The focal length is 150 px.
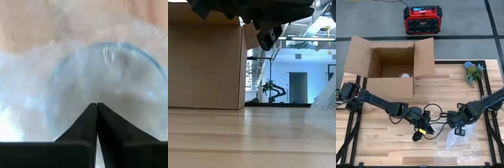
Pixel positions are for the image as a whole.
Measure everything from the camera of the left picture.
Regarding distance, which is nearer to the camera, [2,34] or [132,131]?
[132,131]

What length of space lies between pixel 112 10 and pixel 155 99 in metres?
0.125

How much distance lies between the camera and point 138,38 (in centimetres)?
18.6

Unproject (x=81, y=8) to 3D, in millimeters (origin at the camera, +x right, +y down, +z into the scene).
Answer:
(-3, -89, 179)

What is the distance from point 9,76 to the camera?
0.203 meters

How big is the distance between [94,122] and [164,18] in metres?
0.169

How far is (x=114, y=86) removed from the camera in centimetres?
20.2

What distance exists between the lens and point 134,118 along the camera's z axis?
209 millimetres

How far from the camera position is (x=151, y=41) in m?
0.186

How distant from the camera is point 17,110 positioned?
215mm

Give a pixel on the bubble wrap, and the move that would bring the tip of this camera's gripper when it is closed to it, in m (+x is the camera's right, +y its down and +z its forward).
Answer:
(96, 95), offset (0.006, -0.003, 0.097)

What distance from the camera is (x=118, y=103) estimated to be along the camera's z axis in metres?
0.208

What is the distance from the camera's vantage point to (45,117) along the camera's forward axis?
213 millimetres

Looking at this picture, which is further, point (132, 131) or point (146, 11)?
point (146, 11)

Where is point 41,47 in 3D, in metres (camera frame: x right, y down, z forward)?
(-0.054, -0.046, 0.192)

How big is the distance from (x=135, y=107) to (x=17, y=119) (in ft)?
0.552

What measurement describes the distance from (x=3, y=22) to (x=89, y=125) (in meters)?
0.180
